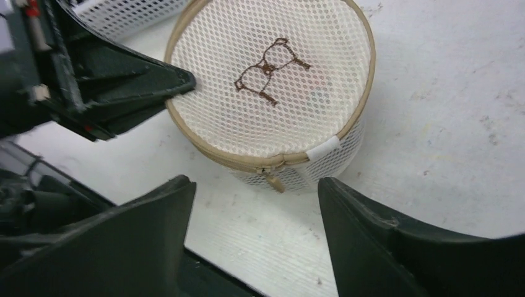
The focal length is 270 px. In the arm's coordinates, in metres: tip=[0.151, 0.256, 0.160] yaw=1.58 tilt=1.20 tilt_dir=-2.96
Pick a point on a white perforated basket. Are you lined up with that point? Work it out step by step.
White perforated basket: pixel (278, 55)
Going straight down, the gripper lands at: (314, 204)
Gap right in the image: about 0.003 m
Gap up in the image: about 0.103 m
Image right, in the arm's axes = (cos(yaw), sin(yaw)) = (cos(1.58), sin(1.58)) = (-0.009, 1.000)
Image up, in the arm's axes = (-sin(yaw), cos(yaw)) = (-1.000, -0.009)
Move = gap right * image right + gap up * image up = 0.003 * (-0.009, 1.000) + 0.103 * (-1.000, -0.009) = (-0.103, 0.002) m
New position = tip + move = (0.151, 0.256) + (-0.103, 0.002) = (0.048, 0.258) m
Distance to move = sqrt((-0.103)^2 + 0.002^2) = 0.103 m
Lined up (within 0.02 m)? 0.103 >= 0.02, so no
